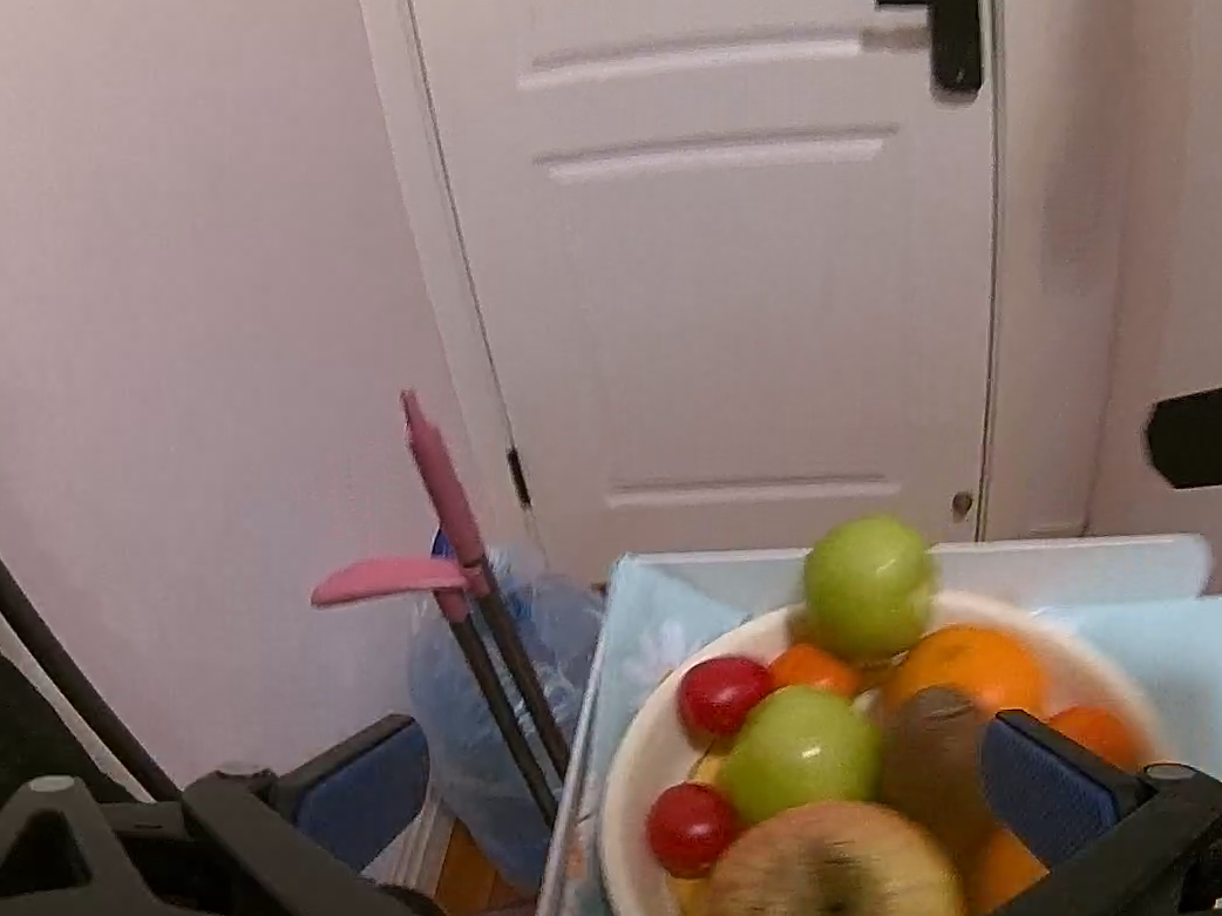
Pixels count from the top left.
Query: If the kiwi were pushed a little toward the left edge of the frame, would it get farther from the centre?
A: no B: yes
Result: A
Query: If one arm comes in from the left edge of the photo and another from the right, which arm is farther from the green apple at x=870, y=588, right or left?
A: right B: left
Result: B
